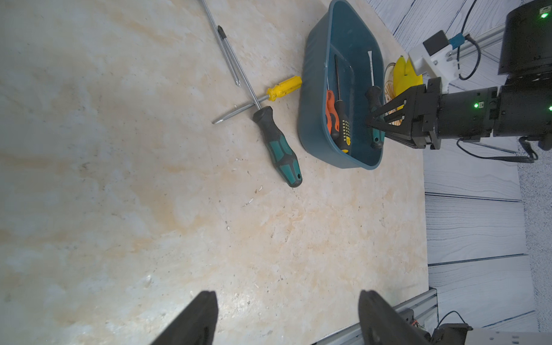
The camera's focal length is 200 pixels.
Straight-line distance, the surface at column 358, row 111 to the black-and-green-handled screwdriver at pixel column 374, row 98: 0.076 meters.
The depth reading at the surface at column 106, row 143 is 0.182 meters.
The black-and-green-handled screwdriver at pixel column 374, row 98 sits 0.329 meters from the camera.
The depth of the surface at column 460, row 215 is 0.614 meters.
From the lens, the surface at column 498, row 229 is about 0.552 meters away.
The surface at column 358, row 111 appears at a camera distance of 0.405 meters.
